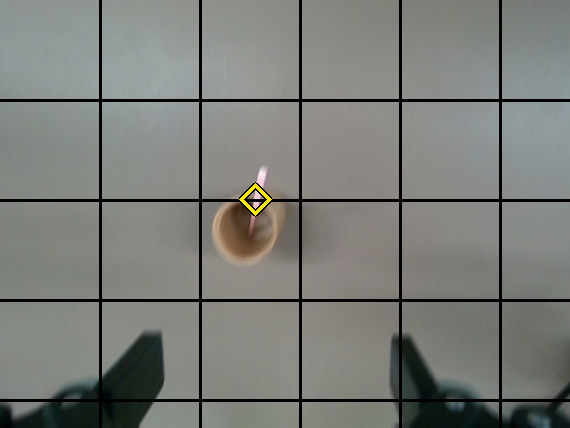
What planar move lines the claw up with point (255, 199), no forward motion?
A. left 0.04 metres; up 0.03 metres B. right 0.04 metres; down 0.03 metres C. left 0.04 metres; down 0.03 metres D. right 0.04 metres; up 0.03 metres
A. left 0.04 metres; up 0.03 metres
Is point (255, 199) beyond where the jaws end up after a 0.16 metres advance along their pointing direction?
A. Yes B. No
A. Yes
